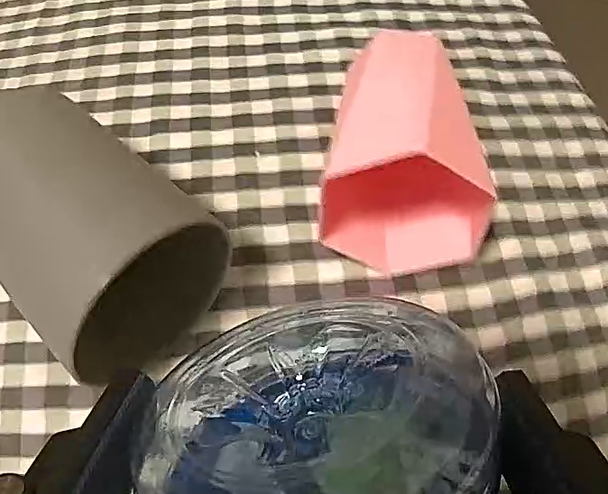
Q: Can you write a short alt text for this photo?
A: A gripper holds a clear plastic object above a checked cloth where a grey cup and a pink faceted cup lie on their sides.
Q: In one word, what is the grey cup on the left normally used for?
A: Drinking
Q: distance from camera to the point at (332, 483)? Tell me briefly.
A: Close to 8 centimetres.
Q: Say the depth of pixel (338, 16). Tell me briefly.
A: Depth: 31 centimetres.
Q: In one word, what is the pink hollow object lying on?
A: Cloth
